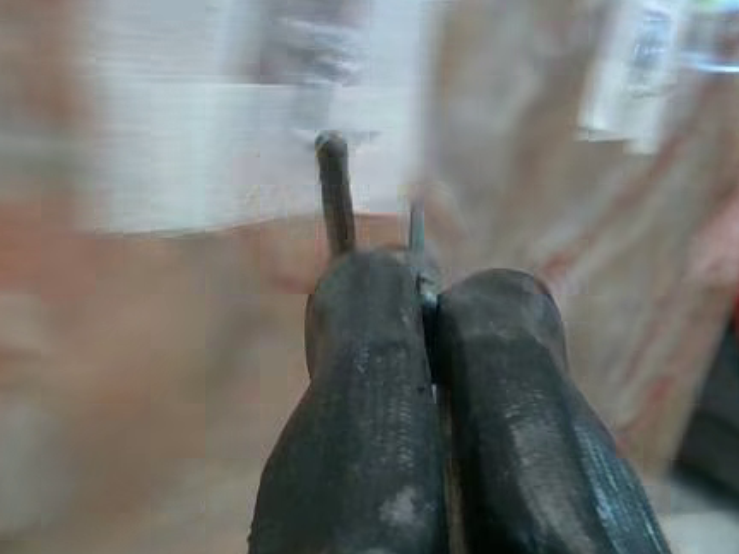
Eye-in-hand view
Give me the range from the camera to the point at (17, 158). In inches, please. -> about 4.6 in
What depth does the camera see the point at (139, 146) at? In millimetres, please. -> about 134 mm
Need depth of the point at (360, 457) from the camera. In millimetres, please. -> about 59 mm
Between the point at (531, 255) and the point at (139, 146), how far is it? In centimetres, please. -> about 19.6 cm
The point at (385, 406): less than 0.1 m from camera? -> yep
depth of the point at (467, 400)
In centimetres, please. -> about 6.7 cm
